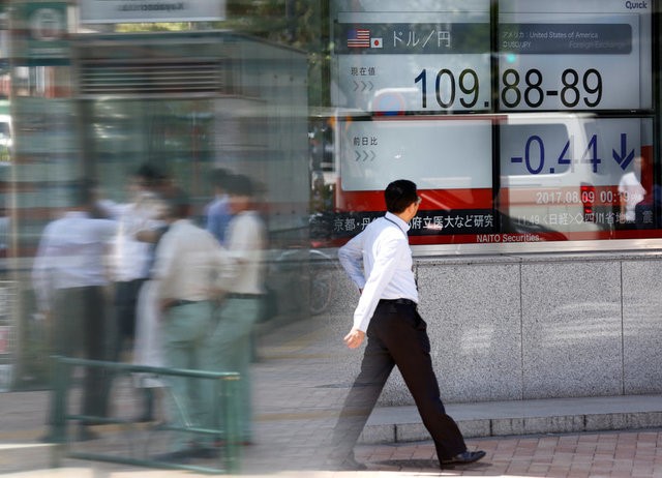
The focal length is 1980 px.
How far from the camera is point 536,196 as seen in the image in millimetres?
16637

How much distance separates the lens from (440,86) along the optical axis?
16.4 meters

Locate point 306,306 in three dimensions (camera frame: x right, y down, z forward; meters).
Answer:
(-0.07, 0.18, 5.40)

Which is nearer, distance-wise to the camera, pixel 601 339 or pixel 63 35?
pixel 63 35

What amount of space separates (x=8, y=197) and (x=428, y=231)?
11737 mm

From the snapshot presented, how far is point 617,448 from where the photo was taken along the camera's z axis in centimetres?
1339

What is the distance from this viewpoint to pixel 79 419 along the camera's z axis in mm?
4772

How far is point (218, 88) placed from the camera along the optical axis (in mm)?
4866

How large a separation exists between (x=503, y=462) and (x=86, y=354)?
8.23 meters

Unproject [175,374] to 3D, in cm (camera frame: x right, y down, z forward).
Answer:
(-38, 33, 486)

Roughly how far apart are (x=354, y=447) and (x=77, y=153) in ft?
25.3

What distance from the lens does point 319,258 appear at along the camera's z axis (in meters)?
5.96

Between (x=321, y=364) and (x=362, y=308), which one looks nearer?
(x=321, y=364)

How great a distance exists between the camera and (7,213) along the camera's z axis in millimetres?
4671

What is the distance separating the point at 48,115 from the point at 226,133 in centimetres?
51

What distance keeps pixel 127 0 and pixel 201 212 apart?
567 mm

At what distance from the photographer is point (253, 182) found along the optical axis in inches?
201

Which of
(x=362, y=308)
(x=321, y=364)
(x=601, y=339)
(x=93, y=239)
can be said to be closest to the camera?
(x=93, y=239)

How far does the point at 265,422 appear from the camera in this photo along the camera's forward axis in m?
5.16

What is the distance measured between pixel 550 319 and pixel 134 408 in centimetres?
1093

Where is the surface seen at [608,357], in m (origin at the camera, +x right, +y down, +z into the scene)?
(2.22, 0.95, 15.80)

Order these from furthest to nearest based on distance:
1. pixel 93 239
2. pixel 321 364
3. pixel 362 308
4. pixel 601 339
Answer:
pixel 601 339 → pixel 362 308 → pixel 321 364 → pixel 93 239

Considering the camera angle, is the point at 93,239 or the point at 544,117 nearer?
the point at 93,239
